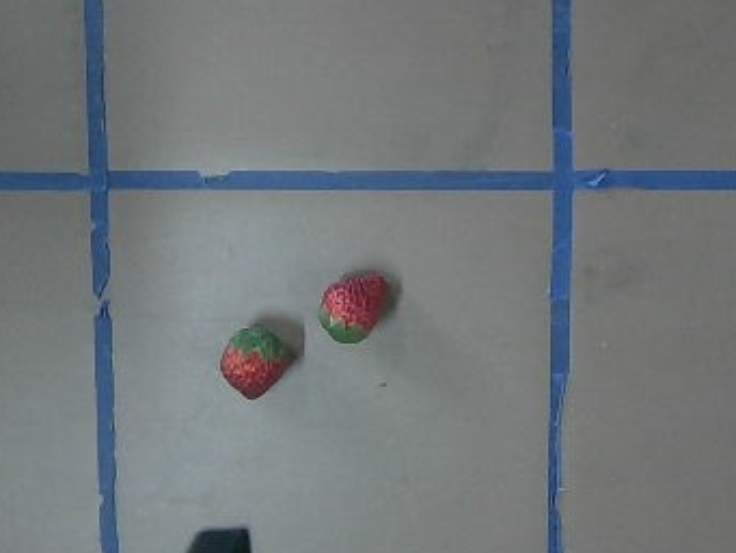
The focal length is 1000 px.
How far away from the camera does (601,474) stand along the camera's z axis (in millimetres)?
524

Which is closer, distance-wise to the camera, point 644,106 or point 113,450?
point 644,106

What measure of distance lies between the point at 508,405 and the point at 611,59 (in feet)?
0.612

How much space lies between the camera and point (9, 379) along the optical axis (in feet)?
1.868

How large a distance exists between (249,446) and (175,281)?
96 mm

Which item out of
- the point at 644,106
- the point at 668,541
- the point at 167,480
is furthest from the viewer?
the point at 167,480

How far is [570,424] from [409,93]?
0.191 metres

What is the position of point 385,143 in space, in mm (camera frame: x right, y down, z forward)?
(9, -69, 516)

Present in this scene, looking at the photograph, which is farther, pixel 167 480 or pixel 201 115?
pixel 167 480

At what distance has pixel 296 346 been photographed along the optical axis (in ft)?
1.777

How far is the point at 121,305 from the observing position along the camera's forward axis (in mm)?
554

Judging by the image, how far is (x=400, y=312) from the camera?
529 mm

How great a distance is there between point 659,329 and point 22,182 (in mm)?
344

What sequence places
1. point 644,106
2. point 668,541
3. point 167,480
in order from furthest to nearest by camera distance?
point 167,480 → point 668,541 → point 644,106

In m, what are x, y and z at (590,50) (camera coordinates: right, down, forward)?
(0.112, -0.114, 0.491)

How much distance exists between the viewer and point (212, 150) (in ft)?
1.746

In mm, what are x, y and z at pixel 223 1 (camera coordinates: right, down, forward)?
(-75, -142, 518)

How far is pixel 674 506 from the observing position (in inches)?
20.49

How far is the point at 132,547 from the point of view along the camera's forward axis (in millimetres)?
573

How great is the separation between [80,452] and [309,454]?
4.90 inches

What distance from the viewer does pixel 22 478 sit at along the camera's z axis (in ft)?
1.893

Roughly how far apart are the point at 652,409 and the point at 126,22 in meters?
0.339

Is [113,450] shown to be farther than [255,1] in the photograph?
Yes
